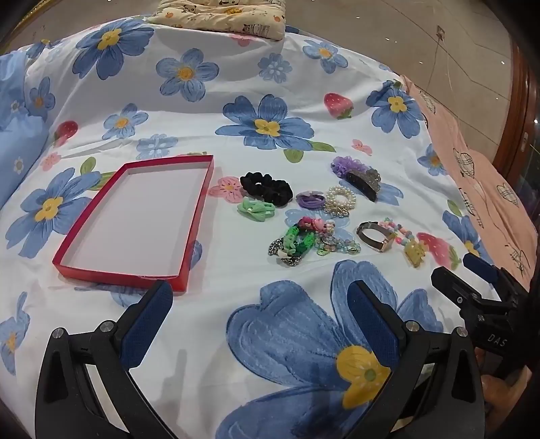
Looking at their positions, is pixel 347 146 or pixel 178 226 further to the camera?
pixel 347 146

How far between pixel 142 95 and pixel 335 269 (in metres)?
0.64

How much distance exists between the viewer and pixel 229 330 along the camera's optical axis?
0.534 ft

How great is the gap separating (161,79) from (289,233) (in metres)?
0.55

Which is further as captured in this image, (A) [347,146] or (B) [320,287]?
(A) [347,146]

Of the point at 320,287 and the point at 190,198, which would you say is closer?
the point at 320,287

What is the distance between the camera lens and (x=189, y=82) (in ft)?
1.53

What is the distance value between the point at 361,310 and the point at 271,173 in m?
0.34

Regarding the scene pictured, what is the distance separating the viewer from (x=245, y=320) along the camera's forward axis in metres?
0.17

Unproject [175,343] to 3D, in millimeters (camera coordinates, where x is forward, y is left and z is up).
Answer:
(144, 71, -102)

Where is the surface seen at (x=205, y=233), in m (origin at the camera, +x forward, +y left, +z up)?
(0.276, 0.074, -0.015)

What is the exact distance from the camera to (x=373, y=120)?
60.5 cm

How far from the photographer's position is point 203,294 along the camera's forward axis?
0.18 m

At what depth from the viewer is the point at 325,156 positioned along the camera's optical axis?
1.613 feet

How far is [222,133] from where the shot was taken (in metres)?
0.51

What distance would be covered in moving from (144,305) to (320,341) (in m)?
0.16

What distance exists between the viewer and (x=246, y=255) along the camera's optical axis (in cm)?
25.3

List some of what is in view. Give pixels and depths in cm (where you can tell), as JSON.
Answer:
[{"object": "green bow clip", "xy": [255, 209], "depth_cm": 30.4}, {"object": "shallow red box", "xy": [199, 206], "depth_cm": 29.0}, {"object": "black scrunchie", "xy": [267, 187], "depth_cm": 33.7}, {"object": "yellow butterfly clip", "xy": [417, 252], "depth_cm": 25.1}, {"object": "pearl bracelet", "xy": [341, 198]}, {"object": "green chain", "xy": [297, 241]}]
